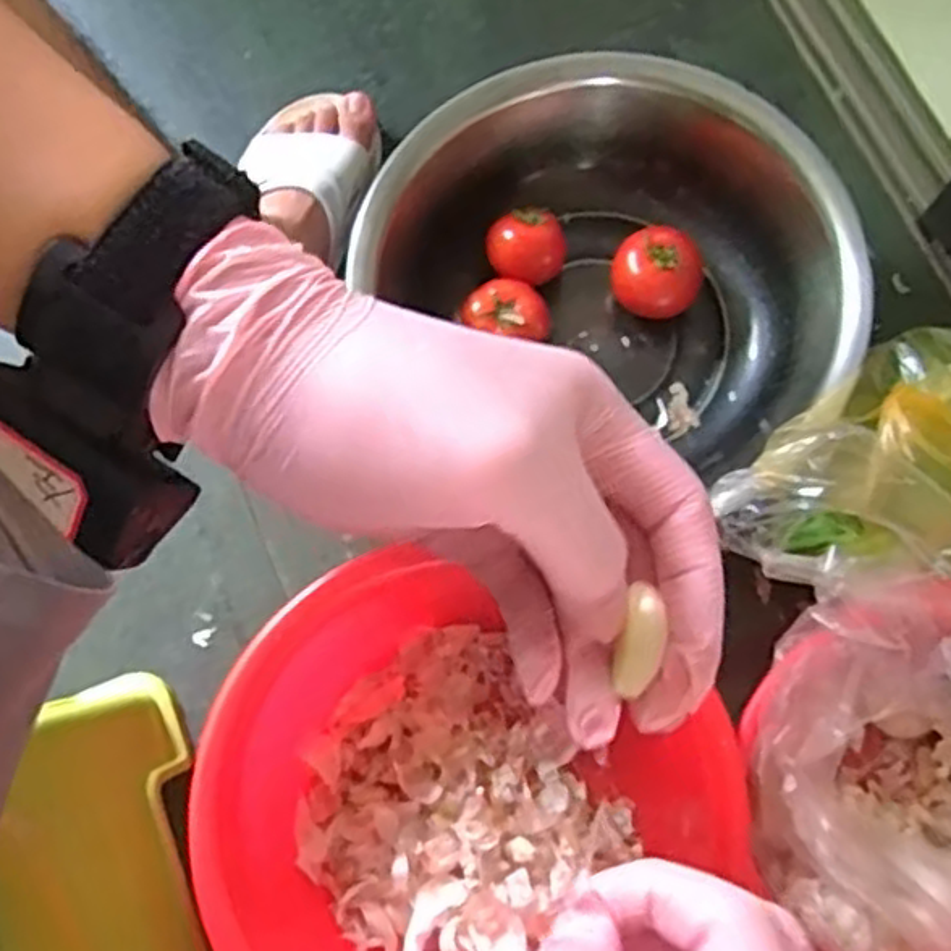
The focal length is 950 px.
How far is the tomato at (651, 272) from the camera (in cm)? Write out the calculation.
Opposite edges: (656, 225), (656, 320)
Physical span: about 7.8 cm
Span in the image = 320 - 225 = 95 px
Distance = focal length * physical span / span in the image = 950 * 7.8 / 95 = 78.0 cm
